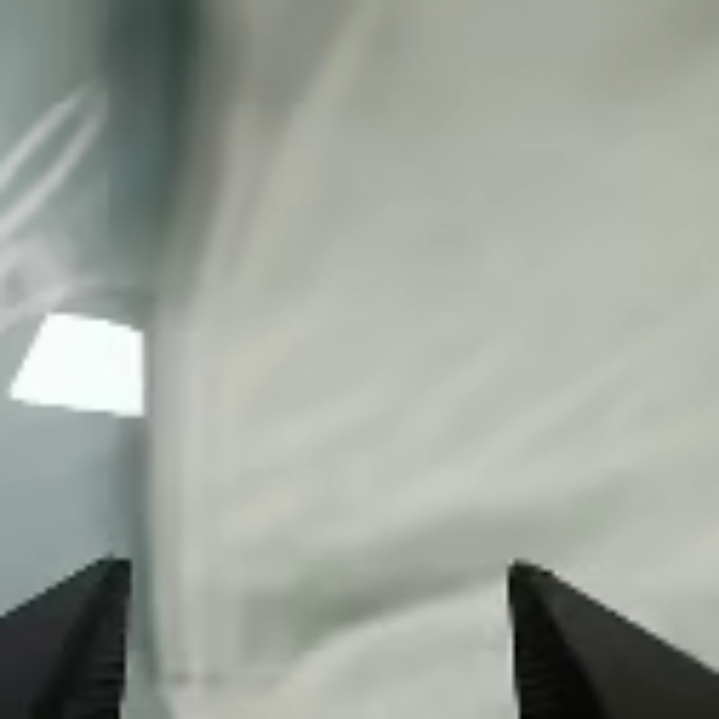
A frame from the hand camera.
Looking at this photo, what's the depth of point (145, 82) in cm? -> 21.1cm.
Next, the distance between point (208, 122) and point (191, 191). Measure in cm. -> 1.3cm.
Distance of point (191, 191) from camera < 36cm? -> Yes.
need distance point (116, 8) to point (145, 82)
Measure in cm. -> 1.3cm.
So how far away from us is point (208, 122) in this picture in cm? -> 21.6cm.
What's the spatial distance between point (151, 242) and point (145, 25) in cm? -> 3.7cm.
Need depth of point (145, 25) from the camera. Measure in cm. -> 20.6cm.
Camera-to-point (151, 242) range in cm? -> 22.7cm.
